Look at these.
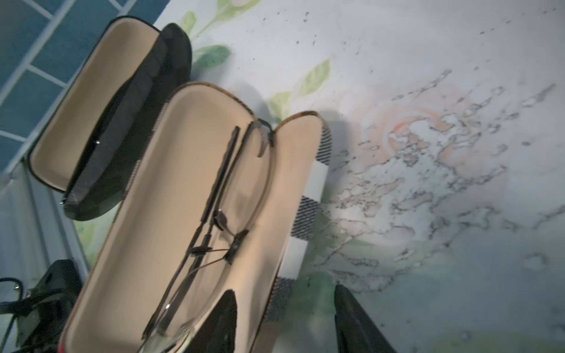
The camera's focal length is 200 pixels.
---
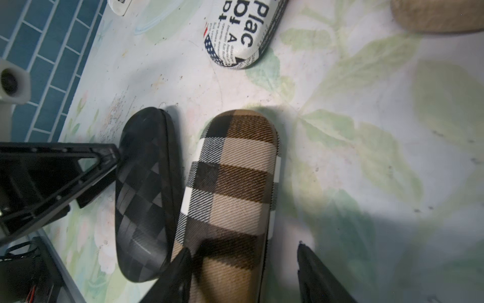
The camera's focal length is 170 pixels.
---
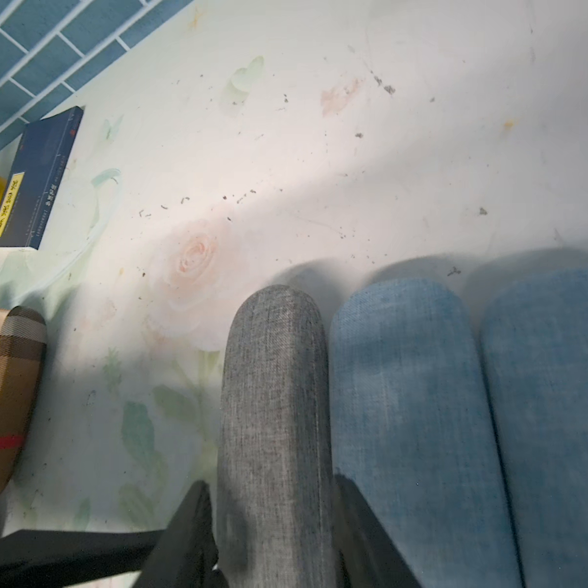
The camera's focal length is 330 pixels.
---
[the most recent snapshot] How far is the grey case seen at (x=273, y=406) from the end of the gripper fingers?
58mm.
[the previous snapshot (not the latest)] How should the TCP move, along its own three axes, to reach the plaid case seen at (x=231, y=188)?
8mm to the left, then 25mm up, then 21mm forward.
